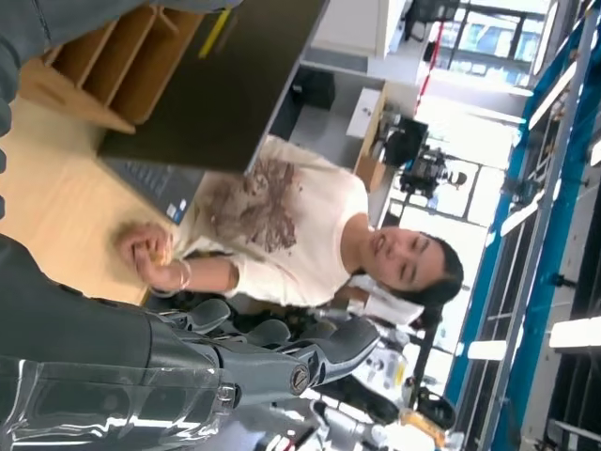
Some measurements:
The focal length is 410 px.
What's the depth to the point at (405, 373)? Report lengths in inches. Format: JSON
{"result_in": 78.4}
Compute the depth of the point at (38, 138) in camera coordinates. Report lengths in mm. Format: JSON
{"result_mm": 402}
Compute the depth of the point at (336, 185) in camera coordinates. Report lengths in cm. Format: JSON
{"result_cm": 104.6}
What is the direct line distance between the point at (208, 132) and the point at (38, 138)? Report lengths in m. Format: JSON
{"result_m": 0.184}
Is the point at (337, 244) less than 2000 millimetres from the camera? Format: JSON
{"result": true}
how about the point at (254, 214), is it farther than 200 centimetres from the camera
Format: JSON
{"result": false}
